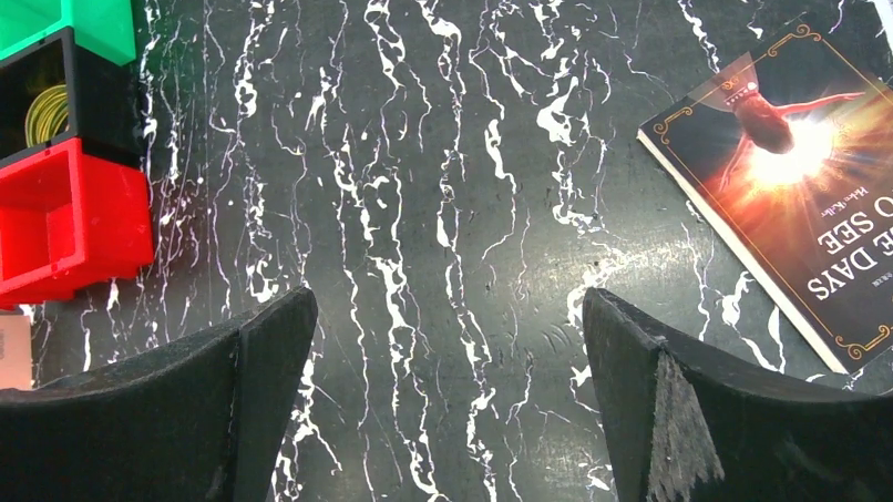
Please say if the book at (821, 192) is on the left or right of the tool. Right.
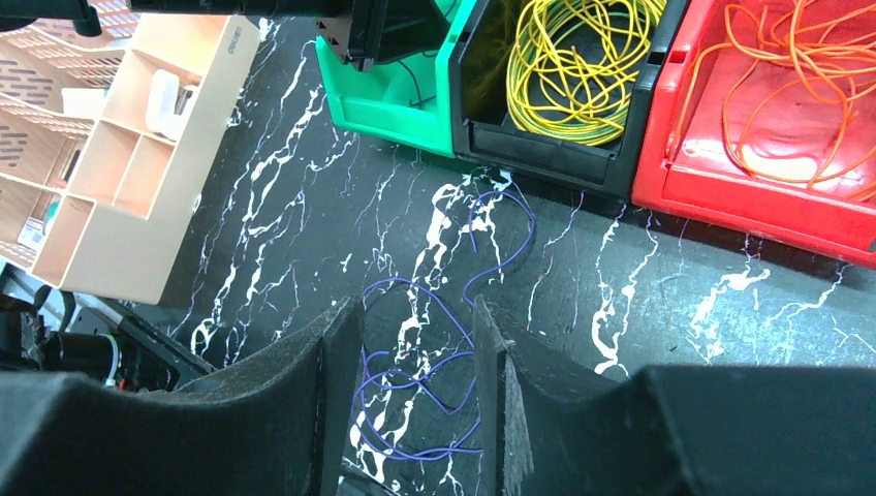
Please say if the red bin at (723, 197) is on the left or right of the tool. Right.
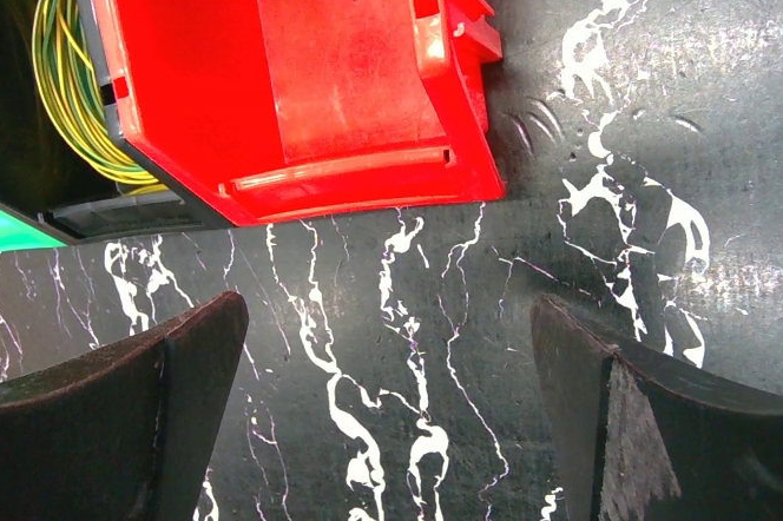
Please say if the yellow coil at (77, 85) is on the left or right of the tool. Left.
